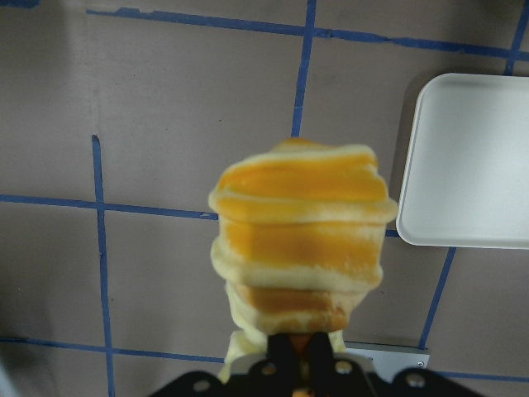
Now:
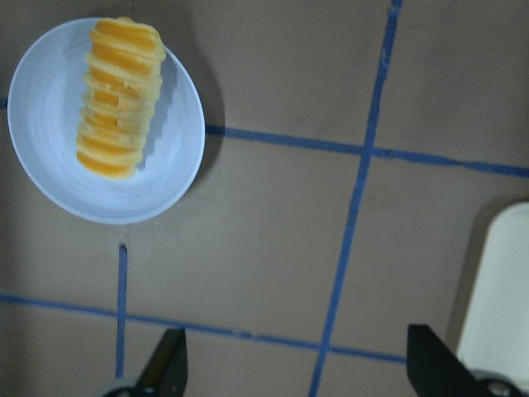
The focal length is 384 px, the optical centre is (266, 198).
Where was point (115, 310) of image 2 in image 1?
[94, 201]
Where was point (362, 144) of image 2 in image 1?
[304, 25]
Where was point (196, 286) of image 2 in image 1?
[165, 171]
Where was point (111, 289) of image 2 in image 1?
[88, 179]
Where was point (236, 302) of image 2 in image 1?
[203, 183]
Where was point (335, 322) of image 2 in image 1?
hidden
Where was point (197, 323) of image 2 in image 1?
[170, 208]
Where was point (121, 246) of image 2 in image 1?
[93, 136]
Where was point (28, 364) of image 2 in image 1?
[17, 258]
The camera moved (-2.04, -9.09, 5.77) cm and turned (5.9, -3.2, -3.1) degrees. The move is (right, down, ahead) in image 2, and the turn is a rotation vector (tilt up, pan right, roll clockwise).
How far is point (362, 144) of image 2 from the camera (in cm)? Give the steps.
In image 1: (304, 25)
Lens distortion: small
Without the rotation = (304, 25) rotated by (-5.9, 3.2, 3.1) degrees = (332, 72)
Shift in y = 72 − 144 = -72 px
Pixels from centre = 72 − 198 = -126 px
Depth = (focal length × move down − pixels from centre × move ahead) ÷ shift = (384 × (-9.09) − (-126) × 5.77) ÷ (-72) = (-3490.56 − (-727.02)) ÷ (-72) = -2763.54 ÷ (-72) = 38.4 cm
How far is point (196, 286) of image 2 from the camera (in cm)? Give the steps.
In image 1: (165, 171)
Lens distortion: small
Without the rotation = (165, 171) rotated by (-5.9, 3.2, 3.1) degrees = (188, 206)
Shift in y = 206 − 286 = -80 px
Pixels from centre = 206 − 198 = 8 px
Depth = (focal length × move down − pixels from centre × move ahead) ÷ shift = (384 × (-9.09) − 8 × 5.77) ÷ (-80) = (-3490.56 − 46.16) ÷ (-80) = -3536.72 ÷ (-80) = 44.2 cm
